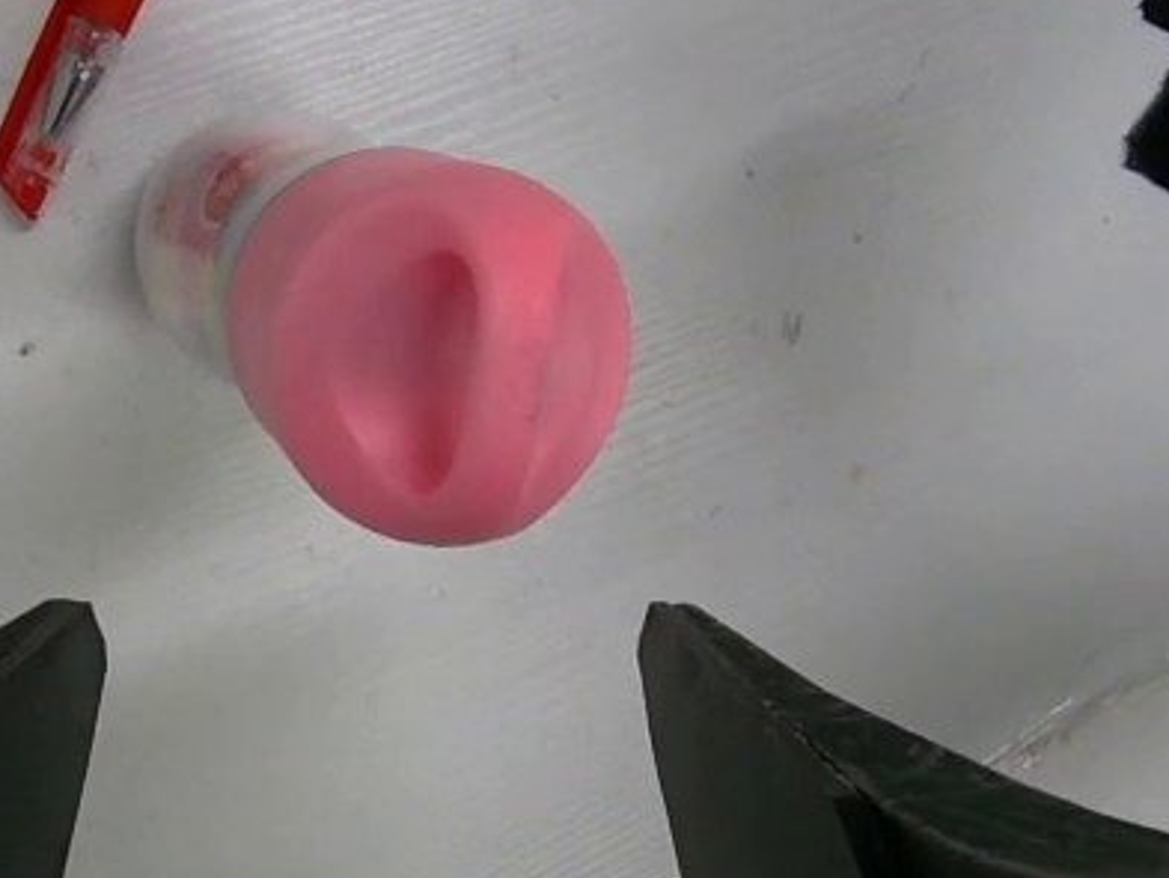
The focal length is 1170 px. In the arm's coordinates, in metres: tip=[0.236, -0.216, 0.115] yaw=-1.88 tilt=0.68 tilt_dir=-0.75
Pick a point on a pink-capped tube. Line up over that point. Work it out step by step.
Pink-capped tube: pixel (406, 349)
Going straight down, the gripper lands at: (225, 445)
Gap right in the picture ≈ 0.000 m
Gap up in the picture ≈ 0.038 m
Picture right, in the arm's axes = (cos(yaw), sin(yaw)) = (cos(-1.88), sin(-1.88)) = (-0.304, -0.953)
Picture up, in the arm's axes = (-sin(yaw), cos(yaw)) = (0.953, -0.304)
Move = gap right × picture right + gap up × picture up = 0.000 × (-0.304, -0.953) + 0.038 × (0.953, -0.304) = (0.036, -0.012) m
Goal = tip + move = (0.236, -0.216) + (0.036, -0.012) = (0.272, -0.228) m
Distance to move = √(0.036² + (-0.012)²) = 0.038 m
Lined up before the move (within 0.02 m)? 0.038 ≥ 0.02, so no
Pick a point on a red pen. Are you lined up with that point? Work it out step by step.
Red pen: pixel (93, 22)
Going straight down, the gripper lands at: (225, 445)
Gap right in the picture ≈ -0.020 m
Gap up in the picture ≈ 0.081 m
Picture right, in the arm's axes = (cos(yaw), sin(yaw)) = (cos(-1.88), sin(-1.88)) = (-0.304, -0.953)
Picture up, in the arm's axes = (-sin(yaw), cos(yaw)) = (0.953, -0.304)
Move = gap right × picture right + gap up × picture up = -0.020 × (-0.304, -0.953) + 0.081 × (0.953, -0.304) = (0.083, -0.006) m
Goal = tip + move = (0.236, -0.216) + (0.083, -0.006) = (0.319, -0.222) m
Distance to move = √(0.083² + (-0.006)²) = 0.083 m
Lined up (within 0.02 m)? 0.083 ≥ 0.02, so no
